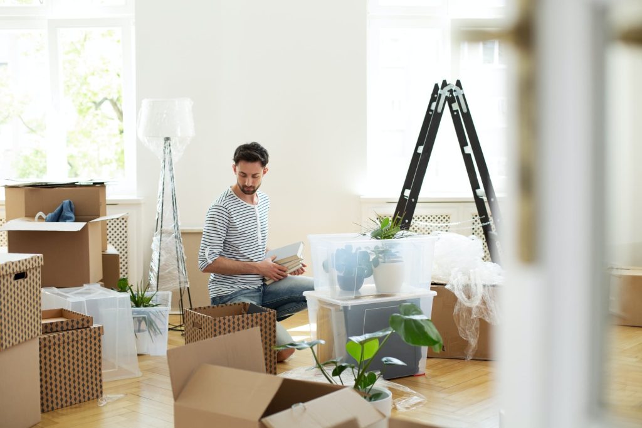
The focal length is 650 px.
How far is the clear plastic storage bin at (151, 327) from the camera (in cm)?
317.0
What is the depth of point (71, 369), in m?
2.416
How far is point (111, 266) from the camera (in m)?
3.463
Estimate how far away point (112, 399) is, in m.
2.492
